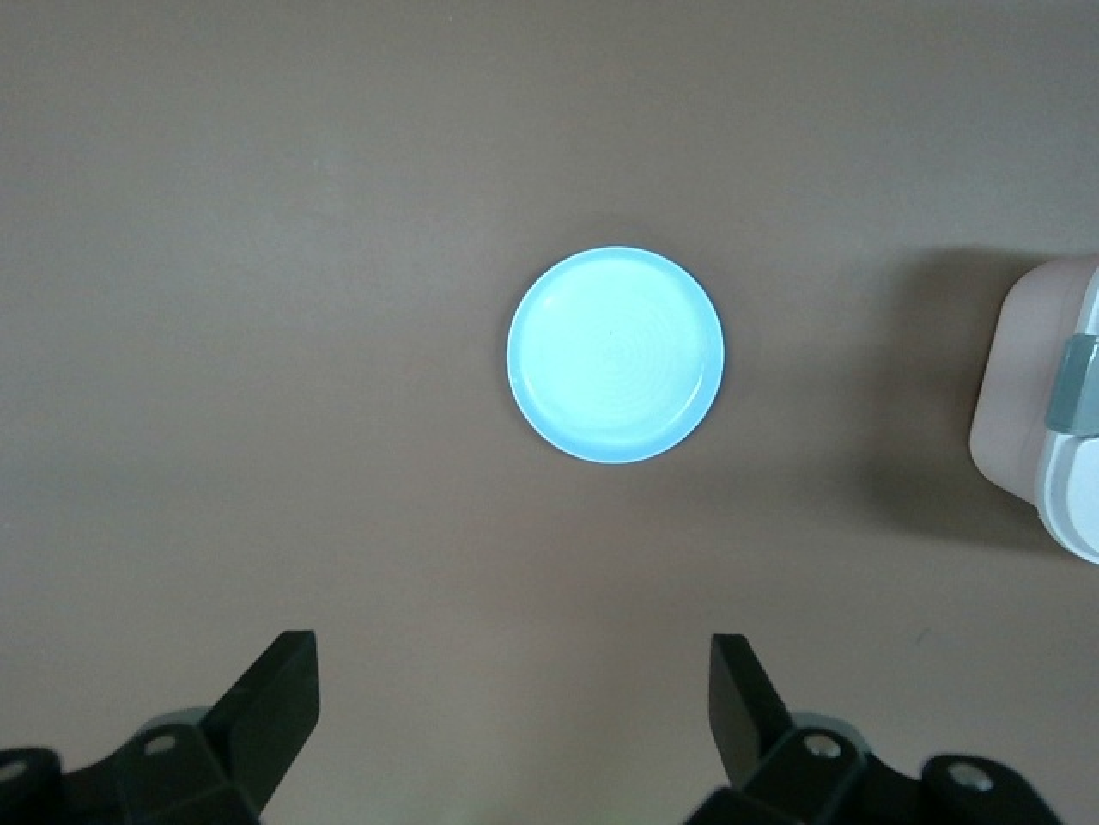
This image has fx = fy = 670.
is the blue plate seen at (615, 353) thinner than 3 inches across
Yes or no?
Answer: no
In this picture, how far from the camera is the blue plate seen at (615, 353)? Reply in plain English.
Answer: Roughly 23.1 inches.
